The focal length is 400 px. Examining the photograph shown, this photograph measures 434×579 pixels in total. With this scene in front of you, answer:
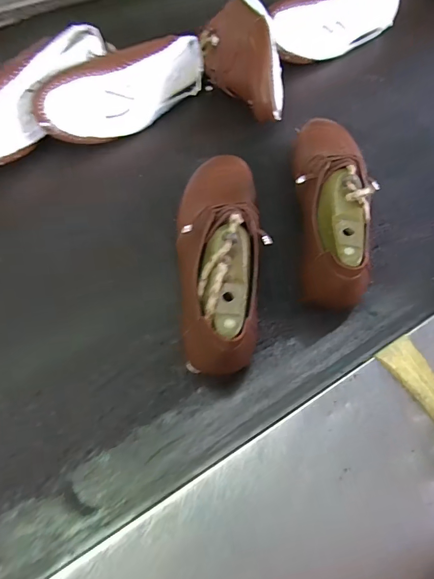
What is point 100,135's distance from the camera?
478mm

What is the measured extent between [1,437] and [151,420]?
0.12m

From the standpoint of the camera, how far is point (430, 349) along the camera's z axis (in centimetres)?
34.4

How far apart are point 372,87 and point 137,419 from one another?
563mm

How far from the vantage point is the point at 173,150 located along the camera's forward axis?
50.9 cm

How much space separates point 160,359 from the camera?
14.73 inches

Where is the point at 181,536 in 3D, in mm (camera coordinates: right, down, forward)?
(-24, 168, 271)

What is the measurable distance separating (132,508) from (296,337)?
20.4cm

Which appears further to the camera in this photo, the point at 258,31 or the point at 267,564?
the point at 258,31

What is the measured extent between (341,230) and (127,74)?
0.32m

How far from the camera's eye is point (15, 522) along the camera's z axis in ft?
0.99

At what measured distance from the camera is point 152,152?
1.654ft

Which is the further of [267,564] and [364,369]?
[364,369]

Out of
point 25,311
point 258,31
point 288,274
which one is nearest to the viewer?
point 25,311

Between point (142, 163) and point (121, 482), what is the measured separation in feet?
1.16

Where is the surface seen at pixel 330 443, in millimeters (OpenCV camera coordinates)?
(86, 116, 303)

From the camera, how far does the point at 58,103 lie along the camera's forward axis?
439mm

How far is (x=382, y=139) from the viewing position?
53.7cm

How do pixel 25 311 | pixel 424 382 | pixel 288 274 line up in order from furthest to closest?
pixel 288 274
pixel 25 311
pixel 424 382

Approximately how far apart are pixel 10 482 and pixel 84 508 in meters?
0.06

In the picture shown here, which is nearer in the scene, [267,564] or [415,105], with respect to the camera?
[267,564]

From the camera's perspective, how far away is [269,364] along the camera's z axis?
375 mm

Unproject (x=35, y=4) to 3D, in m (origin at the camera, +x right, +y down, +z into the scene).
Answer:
(-0.269, -0.422, 0.591)
